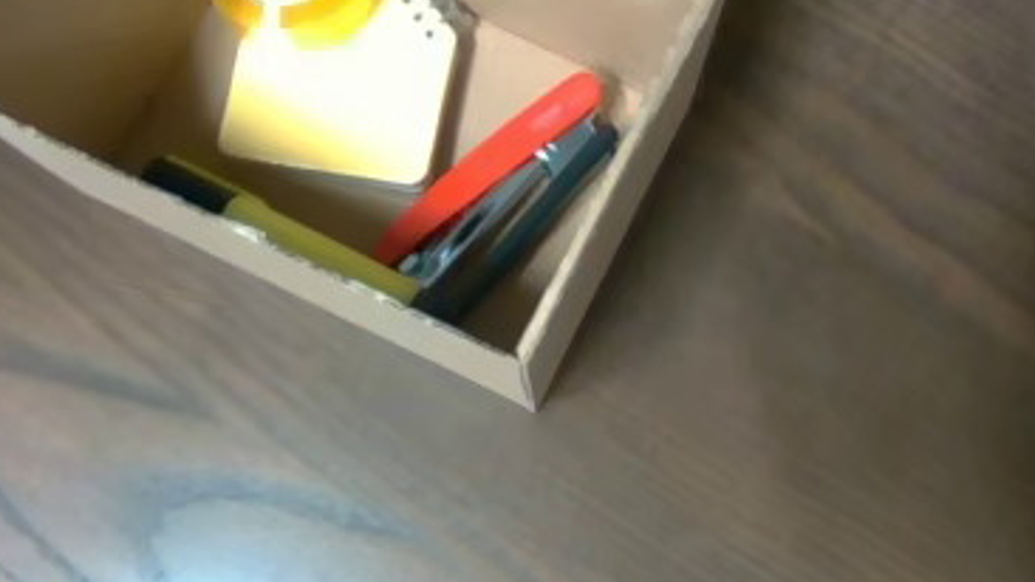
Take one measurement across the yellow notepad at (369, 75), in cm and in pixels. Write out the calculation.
True size: about 7.9 cm
Edge pixels: (238, 52), (446, 90)
Size in the image = sqrt((446 - 238)^2 + (90 - 52)^2) = 211 px
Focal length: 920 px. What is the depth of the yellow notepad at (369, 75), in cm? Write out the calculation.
Distance = focal length * true size / size in the image = 920 * 7.9 / 211 = 34.4 cm
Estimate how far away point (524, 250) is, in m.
0.335
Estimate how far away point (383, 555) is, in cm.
33.2
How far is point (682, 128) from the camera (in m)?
0.355
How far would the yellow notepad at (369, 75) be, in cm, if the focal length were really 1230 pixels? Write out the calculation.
Distance = focal length * true size / size in the image = 1230 * 7.9 / 211 = 46.1 cm
